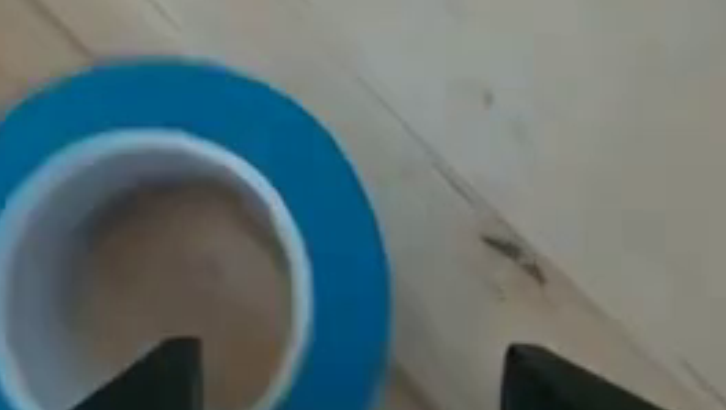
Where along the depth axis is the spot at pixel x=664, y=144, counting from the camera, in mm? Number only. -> 136
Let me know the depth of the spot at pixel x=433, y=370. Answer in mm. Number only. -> 133
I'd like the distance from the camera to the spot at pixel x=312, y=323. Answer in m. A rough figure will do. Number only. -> 0.11
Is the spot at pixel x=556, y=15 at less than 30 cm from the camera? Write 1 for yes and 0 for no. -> 1
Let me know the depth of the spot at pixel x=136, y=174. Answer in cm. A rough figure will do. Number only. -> 13
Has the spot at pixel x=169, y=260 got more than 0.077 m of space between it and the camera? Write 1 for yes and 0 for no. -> 1
